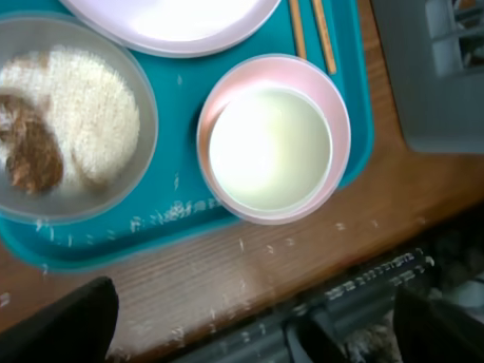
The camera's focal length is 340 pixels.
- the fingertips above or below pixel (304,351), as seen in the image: Above
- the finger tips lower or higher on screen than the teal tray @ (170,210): Lower
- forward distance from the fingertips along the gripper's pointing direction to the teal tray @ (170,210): 6.4 inches
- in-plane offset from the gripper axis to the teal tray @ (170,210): Left 2.7 inches / down 2.9 inches
